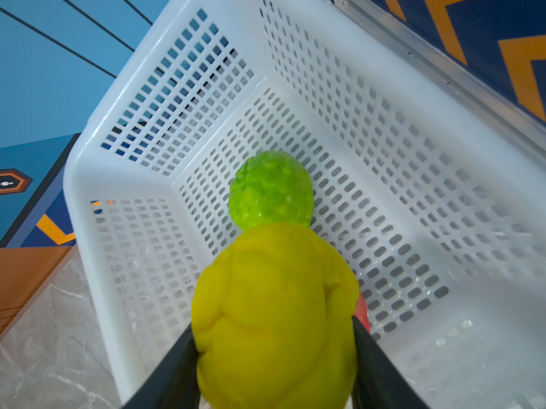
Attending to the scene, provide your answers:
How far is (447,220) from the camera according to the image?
0.477ft

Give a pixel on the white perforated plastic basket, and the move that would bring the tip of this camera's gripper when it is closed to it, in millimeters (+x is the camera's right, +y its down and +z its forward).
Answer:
[76, 169], offset (-200, -81, 140)

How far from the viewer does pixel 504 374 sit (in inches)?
4.75

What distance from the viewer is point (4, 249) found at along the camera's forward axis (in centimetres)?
36.9

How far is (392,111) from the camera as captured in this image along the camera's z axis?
0.13 m

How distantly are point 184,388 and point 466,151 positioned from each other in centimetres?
13.9

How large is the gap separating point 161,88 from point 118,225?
136 millimetres

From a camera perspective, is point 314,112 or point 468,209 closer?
point 468,209

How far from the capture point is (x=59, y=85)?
250 millimetres

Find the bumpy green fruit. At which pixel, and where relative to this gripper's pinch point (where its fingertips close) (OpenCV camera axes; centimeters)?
[271,187], offset (-0.1, -6.0, 7.5)

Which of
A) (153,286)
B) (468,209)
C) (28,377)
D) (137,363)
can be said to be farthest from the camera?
(28,377)

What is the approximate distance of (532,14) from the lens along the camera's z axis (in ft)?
0.50

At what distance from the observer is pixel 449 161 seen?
114 millimetres

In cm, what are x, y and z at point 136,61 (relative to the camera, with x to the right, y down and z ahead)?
(-12.5, -12.3, 20.9)

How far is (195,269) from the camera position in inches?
10.26

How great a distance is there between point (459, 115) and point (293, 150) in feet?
0.52

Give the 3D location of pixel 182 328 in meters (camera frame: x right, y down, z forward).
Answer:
(-0.082, 0.106, 0.214)

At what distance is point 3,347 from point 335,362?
2.361 ft

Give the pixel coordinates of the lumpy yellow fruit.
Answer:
[271, 300]

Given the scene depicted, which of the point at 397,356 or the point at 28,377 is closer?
the point at 397,356
